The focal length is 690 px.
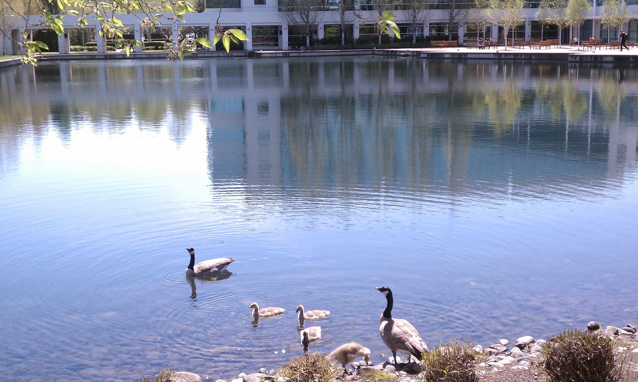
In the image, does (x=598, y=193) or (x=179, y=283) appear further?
(x=598, y=193)

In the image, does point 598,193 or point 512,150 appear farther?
point 512,150

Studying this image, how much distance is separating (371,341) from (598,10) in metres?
73.7

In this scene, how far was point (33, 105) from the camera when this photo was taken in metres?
30.0

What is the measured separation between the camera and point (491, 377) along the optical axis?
630 centimetres

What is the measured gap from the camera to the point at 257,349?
764 centimetres

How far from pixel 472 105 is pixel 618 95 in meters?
6.98

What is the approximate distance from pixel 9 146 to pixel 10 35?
6539 centimetres

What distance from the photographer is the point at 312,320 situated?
27.0 feet

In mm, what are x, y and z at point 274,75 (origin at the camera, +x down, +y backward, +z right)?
(-7593, -45506, -2967)

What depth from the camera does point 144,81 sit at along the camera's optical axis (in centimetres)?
4233

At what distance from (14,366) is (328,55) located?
228 feet

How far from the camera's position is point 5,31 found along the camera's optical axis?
72.6 metres

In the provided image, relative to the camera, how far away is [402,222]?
11982mm

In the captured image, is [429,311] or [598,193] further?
[598,193]

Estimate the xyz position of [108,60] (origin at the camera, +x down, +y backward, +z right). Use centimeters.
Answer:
(-1364, -7203, -2208)

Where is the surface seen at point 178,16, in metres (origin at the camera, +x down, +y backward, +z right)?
(-1.60, -6.31, -1.29)

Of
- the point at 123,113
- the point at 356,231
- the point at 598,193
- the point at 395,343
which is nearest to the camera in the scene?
the point at 395,343

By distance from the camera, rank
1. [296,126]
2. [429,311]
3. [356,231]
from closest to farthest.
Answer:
[429,311], [356,231], [296,126]

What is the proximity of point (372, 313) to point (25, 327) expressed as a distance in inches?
167

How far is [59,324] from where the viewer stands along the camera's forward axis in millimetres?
8323

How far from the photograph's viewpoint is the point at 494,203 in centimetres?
1313

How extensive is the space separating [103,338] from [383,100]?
2272 cm
